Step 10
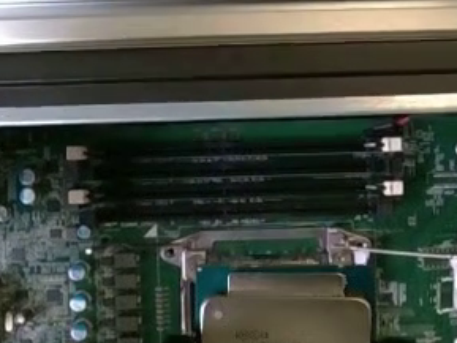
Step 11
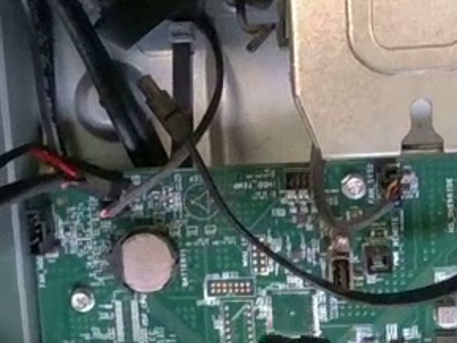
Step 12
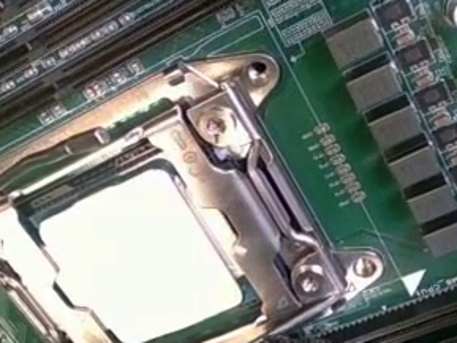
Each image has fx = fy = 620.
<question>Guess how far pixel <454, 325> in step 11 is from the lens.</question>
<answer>0.202 m</answer>
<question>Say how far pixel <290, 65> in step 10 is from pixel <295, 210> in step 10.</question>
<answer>0.159 m</answer>
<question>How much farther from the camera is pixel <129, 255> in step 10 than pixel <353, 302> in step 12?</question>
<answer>0.142 m</answer>
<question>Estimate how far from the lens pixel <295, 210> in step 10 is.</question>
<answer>0.306 m</answer>
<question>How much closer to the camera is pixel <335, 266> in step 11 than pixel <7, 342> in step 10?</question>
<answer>0.113 m</answer>
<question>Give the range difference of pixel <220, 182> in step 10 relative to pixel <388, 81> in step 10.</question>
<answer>0.151 m</answer>
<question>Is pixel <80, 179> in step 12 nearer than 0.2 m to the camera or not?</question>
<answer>yes</answer>
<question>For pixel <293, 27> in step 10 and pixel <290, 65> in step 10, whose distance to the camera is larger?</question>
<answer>pixel <293, 27> in step 10</answer>
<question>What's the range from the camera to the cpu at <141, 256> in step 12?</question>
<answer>0.154 m</answer>
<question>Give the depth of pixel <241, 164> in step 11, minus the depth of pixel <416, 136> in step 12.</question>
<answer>0.072 m</answer>
